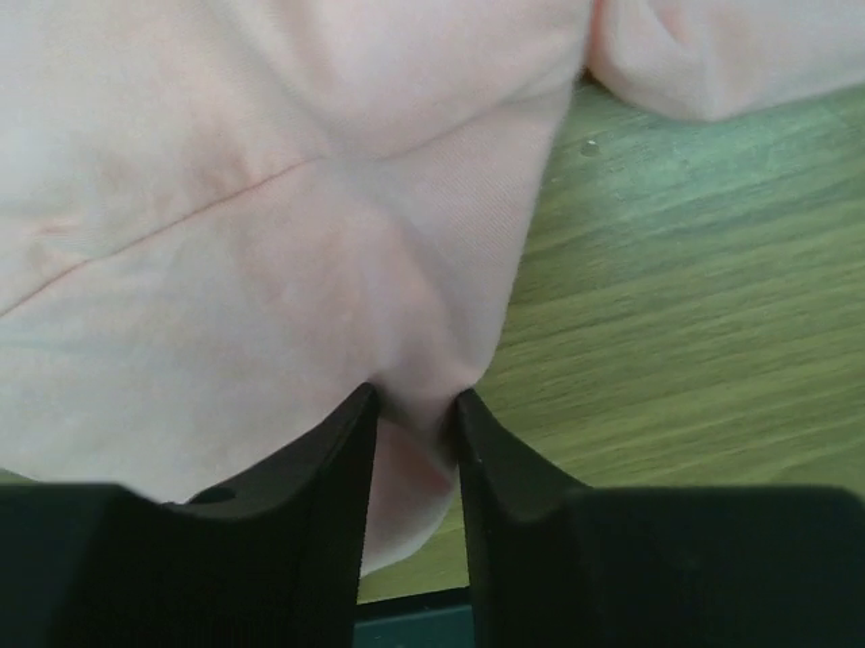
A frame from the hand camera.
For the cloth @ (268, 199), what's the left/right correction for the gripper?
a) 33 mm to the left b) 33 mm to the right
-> a
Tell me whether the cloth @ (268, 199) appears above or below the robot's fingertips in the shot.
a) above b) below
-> a
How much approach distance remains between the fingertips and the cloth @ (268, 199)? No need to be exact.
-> 22 mm
